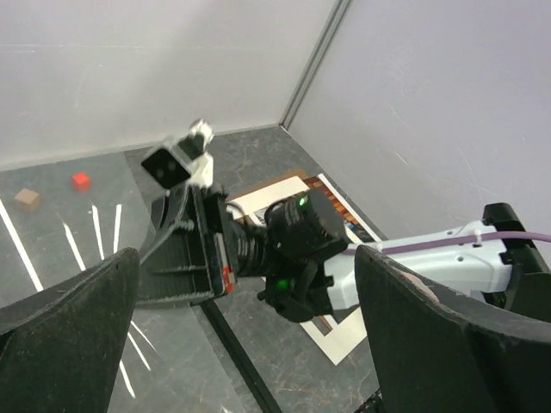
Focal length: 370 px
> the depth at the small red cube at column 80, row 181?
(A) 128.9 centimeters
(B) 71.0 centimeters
(B) 71.0 centimeters
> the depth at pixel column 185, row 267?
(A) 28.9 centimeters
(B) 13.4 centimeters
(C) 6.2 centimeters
(A) 28.9 centimeters
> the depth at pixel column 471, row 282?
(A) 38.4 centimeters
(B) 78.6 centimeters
(A) 38.4 centimeters
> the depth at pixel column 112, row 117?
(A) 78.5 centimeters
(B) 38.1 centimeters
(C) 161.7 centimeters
(A) 78.5 centimeters
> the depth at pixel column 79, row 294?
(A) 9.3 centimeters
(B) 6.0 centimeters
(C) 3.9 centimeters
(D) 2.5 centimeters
(A) 9.3 centimeters
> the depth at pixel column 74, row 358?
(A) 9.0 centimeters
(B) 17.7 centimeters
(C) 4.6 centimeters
(A) 9.0 centimeters
